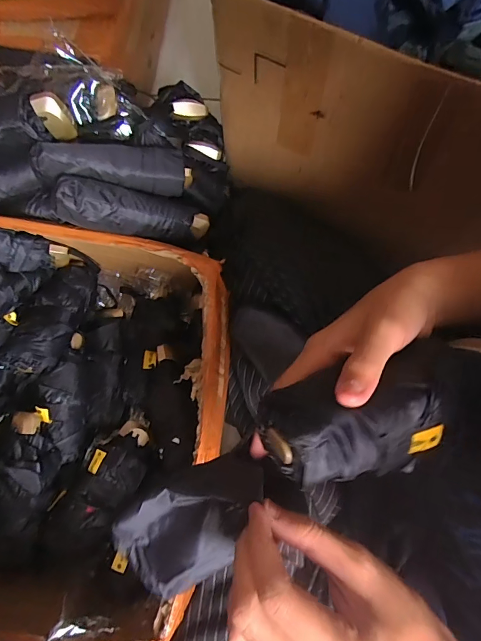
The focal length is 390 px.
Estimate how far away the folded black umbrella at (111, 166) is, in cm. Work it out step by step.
Edge pixels: (31, 160), (192, 176)
Physical size ≈ 18.3 cm
Apparent size = √((192 - 31)² + (176 - 160)²) = 162 px
Depth = focal length × physical size / apparent size = 390 × 18.3 / 162 = 44.1 cm
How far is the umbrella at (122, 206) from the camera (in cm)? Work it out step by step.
Edge pixels: (53, 194), (206, 232)
Physical size ≈ 18.4 cm
Apparent size = √((206 - 53)² + (232 - 194)²) = 158 px
Depth = focal length × physical size / apparent size = 390 × 18.4 / 158 = 45.4 cm
